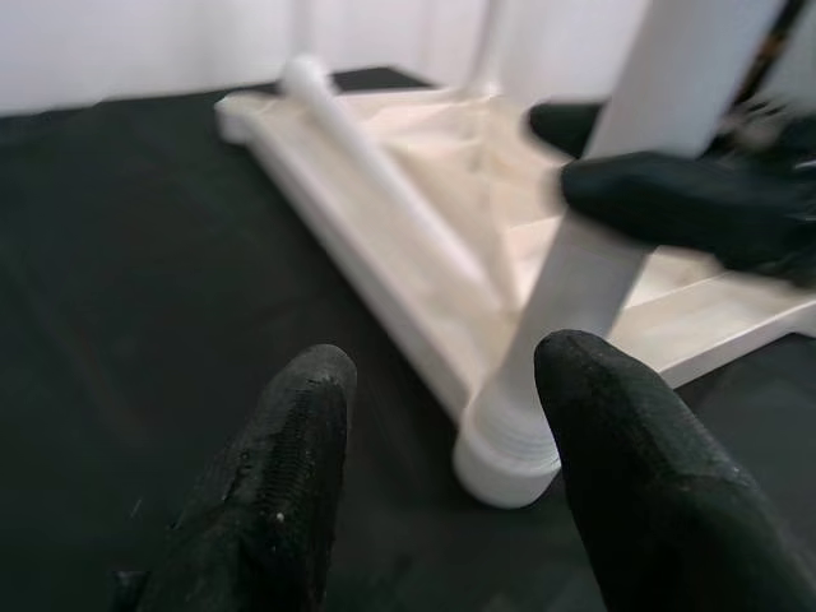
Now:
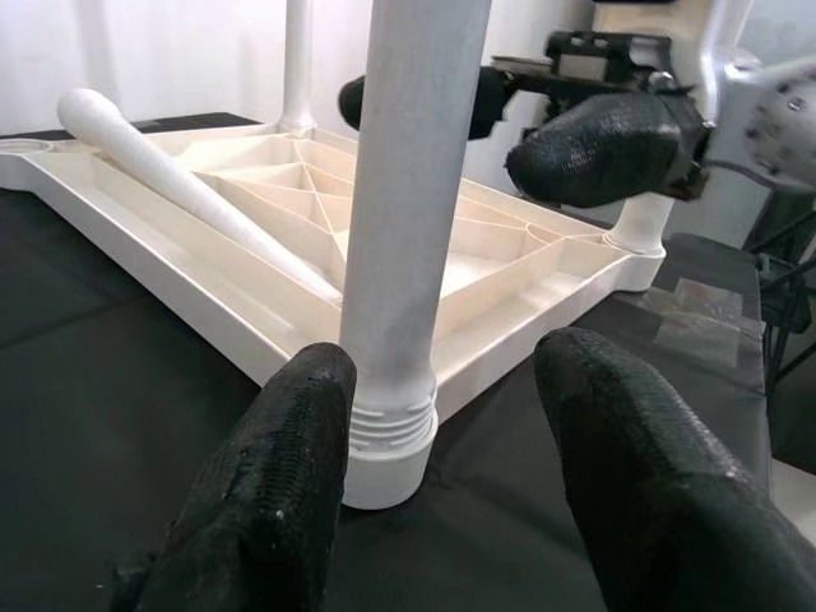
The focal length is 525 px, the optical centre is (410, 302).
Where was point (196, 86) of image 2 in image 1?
[380, 33]
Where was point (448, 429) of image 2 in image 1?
hidden
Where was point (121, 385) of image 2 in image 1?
hidden
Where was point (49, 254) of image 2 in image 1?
[266, 219]
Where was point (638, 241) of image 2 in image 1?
out of view
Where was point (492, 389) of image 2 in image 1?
hidden
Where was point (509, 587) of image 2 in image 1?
out of view
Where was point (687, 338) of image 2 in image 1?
out of view
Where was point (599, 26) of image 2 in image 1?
out of view
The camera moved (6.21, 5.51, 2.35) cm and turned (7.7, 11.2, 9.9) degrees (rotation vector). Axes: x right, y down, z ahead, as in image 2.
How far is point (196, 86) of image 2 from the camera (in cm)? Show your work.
In image 1: (380, 33)
Lens distortion: small
Corrected for the turn = (380, 33) rotated by (-7.7, -11.2, -9.9) degrees = (240, 126)
Disparity in x = 240 - 196 = 44 px
Pixels from centre = 240 - 410 = -170 px
Depth = (focal length * move right - pixels from centre * move ahead) / disparity = (525 * 6.21 - (-170) * 2.35) / 44 = (3260.25 - (-399.5)) / 44 = 3659.75 / 44 = 83.2 cm
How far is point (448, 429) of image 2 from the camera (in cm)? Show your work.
In image 1: hidden, so can't triangulate
Estimated depth: about 30.0 cm
